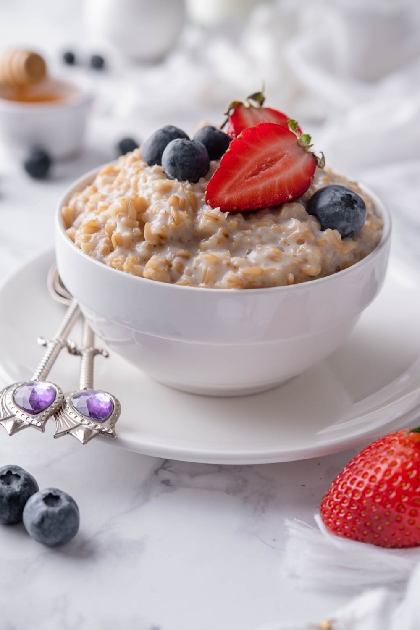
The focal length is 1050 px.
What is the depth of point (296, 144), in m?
0.38
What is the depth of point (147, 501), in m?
0.36
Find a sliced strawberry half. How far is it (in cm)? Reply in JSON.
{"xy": [261, 169], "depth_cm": 37.4}
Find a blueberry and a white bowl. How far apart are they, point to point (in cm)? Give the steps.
Blueberry: pixel (51, 517), depth ≈ 33.3 cm
White bowl: pixel (219, 318), depth ≈ 35.6 cm
Difference in the image plane ≈ 8.3 cm
Depth difference = 35.6 - 33.3 = 2.3 cm
Total distance = √(difference in the image plane² + depth difference²) = √(8.3² + 2.3²) = 8.6 cm
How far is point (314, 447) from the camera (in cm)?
35.7
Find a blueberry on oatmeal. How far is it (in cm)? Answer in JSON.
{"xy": [338, 210], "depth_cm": 37.1}
